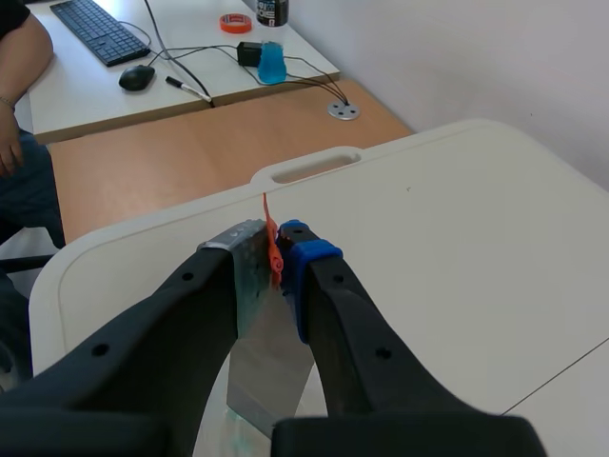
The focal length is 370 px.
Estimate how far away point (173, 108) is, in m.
0.799
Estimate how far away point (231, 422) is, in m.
0.232
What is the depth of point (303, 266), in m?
0.102
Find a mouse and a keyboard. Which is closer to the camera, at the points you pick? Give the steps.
Mouse: at (136, 77), depth ≈ 81.6 cm
Keyboard: at (96, 29), depth ≈ 96.3 cm
Compare the depths: 81.6 < 96.3
Closer: mouse
